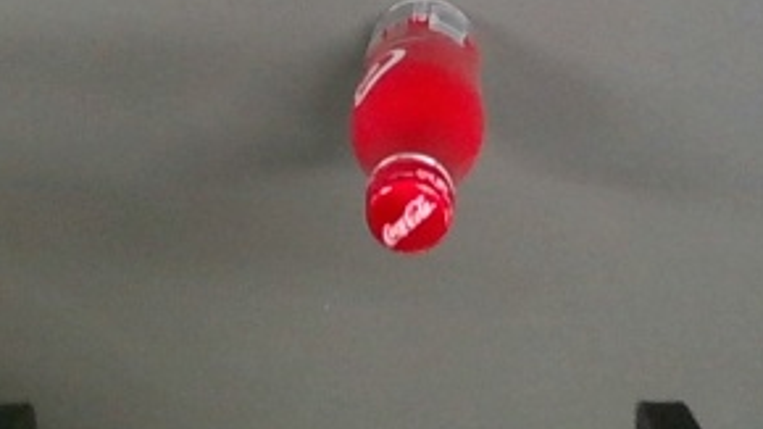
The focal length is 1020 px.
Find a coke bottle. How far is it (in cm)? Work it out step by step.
Pixel: (419, 119)
Edge pixels: (351, 125), (482, 125)
Span in pixels = 482 − 351 = 131 px
Real span ≈ 4.8 cm
Depth = focal length × real span ÷ span in pixels = 1020 × 4.8 ÷ 131 = 37.4 cm
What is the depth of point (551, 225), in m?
0.51
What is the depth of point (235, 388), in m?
0.55
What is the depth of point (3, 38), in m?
0.50
